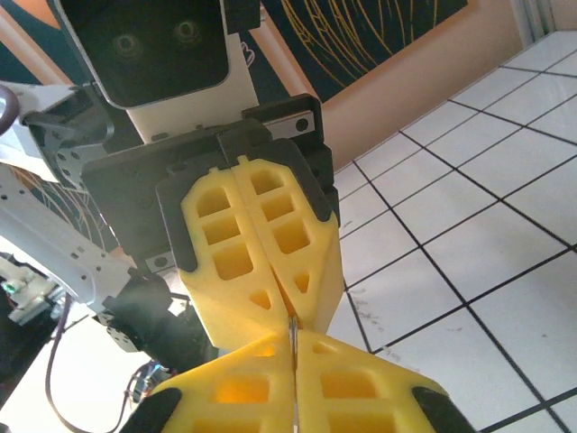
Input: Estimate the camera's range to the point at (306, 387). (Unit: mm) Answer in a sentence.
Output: Seen from the camera, the point at (306, 387) lies at a depth of 63mm.
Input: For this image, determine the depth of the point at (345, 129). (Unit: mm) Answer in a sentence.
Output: The point at (345, 129) lies at roughly 699mm from the camera.
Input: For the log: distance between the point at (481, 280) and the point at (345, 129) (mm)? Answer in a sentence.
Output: Going straight from the point at (481, 280) to the point at (345, 129) covers 440mm.
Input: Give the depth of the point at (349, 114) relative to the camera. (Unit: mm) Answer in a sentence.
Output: The distance between the camera and the point at (349, 114) comes out to 688mm.
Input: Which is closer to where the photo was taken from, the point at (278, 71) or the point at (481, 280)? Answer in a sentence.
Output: Comparing the point at (278, 71) with the point at (481, 280), the nearer to the camera is the point at (481, 280).
